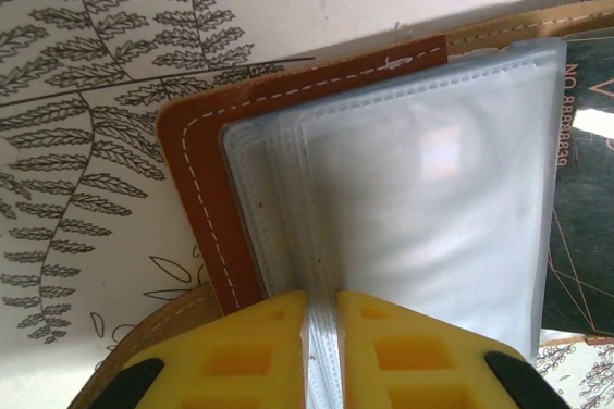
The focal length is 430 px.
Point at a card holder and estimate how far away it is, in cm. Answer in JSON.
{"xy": [402, 190], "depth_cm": 8.6}
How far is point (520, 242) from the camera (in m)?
0.100
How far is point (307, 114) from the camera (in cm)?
7.5
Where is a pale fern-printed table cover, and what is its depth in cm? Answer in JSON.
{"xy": [113, 5], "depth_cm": 6.7}
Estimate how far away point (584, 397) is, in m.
0.170
